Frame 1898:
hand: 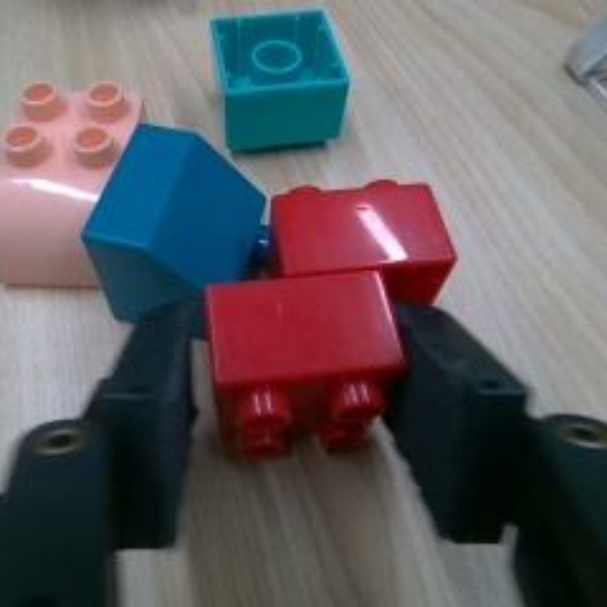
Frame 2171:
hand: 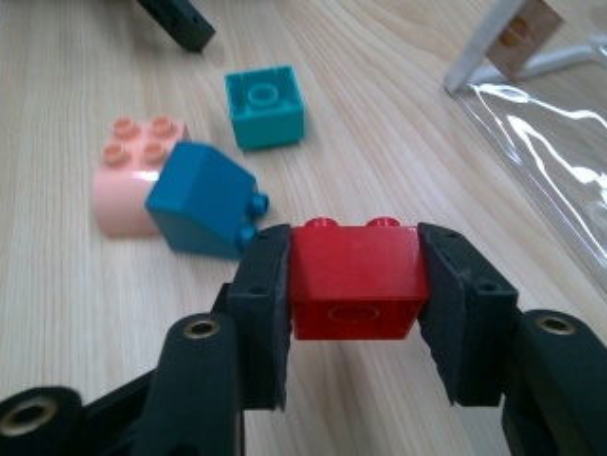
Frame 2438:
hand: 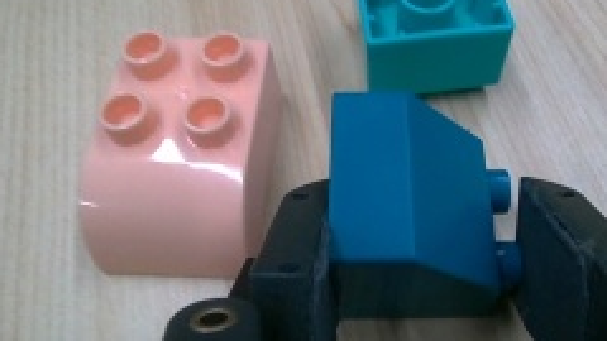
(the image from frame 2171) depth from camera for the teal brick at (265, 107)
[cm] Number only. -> 18.2
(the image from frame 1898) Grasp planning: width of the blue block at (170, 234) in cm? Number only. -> 3.3
